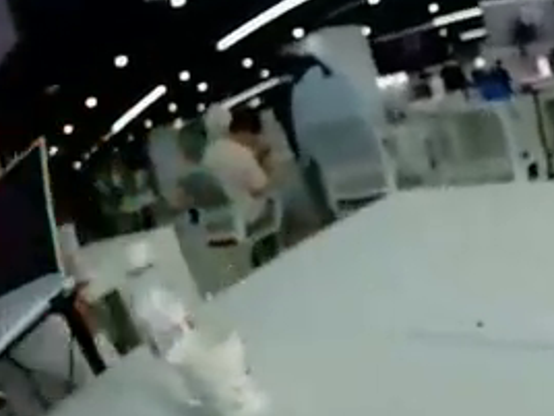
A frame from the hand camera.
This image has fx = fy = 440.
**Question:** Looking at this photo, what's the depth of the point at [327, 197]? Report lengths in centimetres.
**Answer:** 283.5 centimetres.

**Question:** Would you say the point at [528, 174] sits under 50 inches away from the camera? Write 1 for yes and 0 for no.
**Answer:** 0

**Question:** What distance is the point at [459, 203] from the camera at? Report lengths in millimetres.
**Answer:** 841 millimetres.

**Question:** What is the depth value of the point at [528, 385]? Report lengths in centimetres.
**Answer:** 27.0 centimetres.

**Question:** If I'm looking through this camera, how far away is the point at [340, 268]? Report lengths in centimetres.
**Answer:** 69.1 centimetres.

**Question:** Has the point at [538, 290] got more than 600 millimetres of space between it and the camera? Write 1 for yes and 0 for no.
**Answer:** 0

